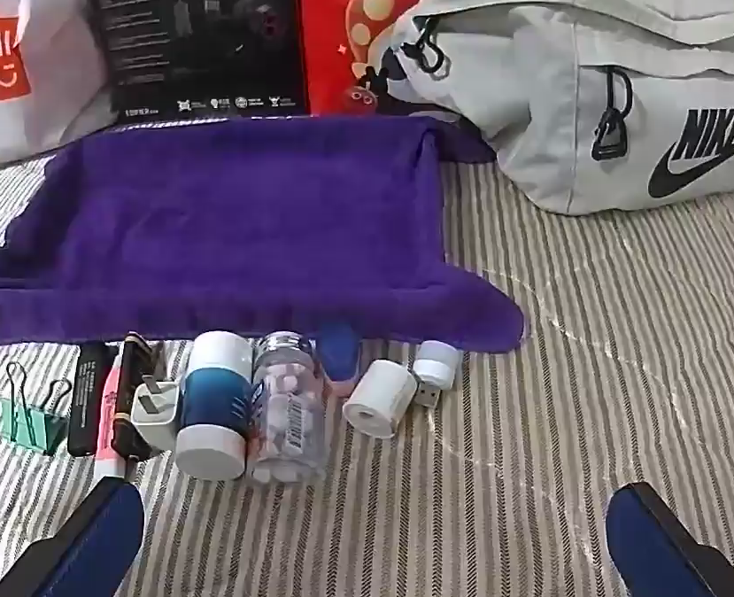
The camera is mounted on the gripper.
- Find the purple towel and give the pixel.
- [224, 229]
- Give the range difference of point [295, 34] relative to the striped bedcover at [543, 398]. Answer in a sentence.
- Along the optical axis, point [295, 34] lies beyond the striped bedcover at [543, 398] by 17 centimetres.
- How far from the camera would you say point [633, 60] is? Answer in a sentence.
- The distance between the lens and point [633, 60] is 32 centimetres.
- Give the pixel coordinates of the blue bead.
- There isn't a blue bead in this view.
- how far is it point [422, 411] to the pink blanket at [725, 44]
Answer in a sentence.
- I can't answer that: there isn't a pink blanket in the photo.
